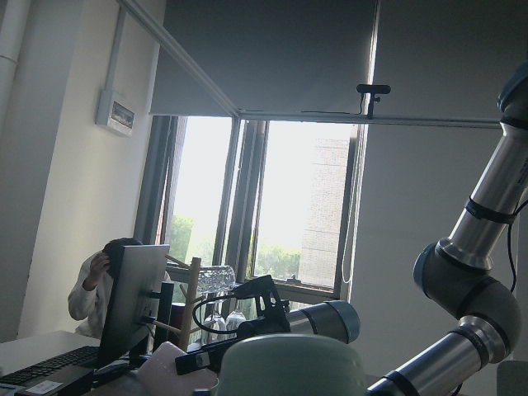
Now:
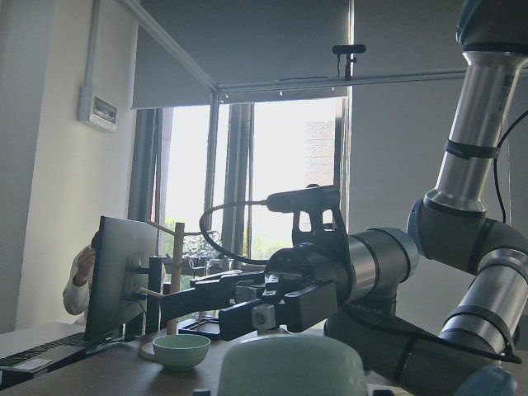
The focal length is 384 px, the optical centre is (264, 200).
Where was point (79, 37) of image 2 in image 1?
[103, 42]
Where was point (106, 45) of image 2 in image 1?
[128, 51]
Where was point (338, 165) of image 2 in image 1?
[349, 187]
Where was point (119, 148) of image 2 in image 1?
[133, 153]
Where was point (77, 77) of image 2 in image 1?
[98, 82]
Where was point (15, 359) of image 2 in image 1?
[24, 375]
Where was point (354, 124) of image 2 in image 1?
[369, 149]
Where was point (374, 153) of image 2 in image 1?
[386, 181]
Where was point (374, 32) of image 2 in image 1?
[395, 59]
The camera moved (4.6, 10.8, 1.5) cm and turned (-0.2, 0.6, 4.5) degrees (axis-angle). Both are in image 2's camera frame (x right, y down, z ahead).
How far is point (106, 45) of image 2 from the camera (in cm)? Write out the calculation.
In image 1: (128, 51)
Lens distortion: small
Without the rotation = (128, 51) rotated by (0.2, -0.6, -4.5) degrees = (112, 60)
Parallax in y = 60 - 45 = 15 px
Pixels from centre = 60 - 200 = -140 px
Depth = (focal length × move down - pixels from centre × move ahead) / parallax = (384 × 10.8 - (-140) × 1.5) / 15 = (4147.2 - (-210)) / 15 = 4357.2 / 15 = 290.5 cm
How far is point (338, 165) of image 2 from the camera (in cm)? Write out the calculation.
In image 1: (349, 187)
Lens distortion: small
Without the rotation = (349, 187) rotated by (0.2, -0.6, -4.5) degrees = (343, 179)
Parallax in y = 179 - 165 = 14 px
Pixels from centre = 179 - 200 = -21 px
Depth = (focal length × move down - pixels from centre × move ahead) / parallax = (384 × 10.8 - (-21) × 1.5) / 14 = (4147.2 - (-31.5)) / 14 = 4178.7 / 14 = 298.5 cm
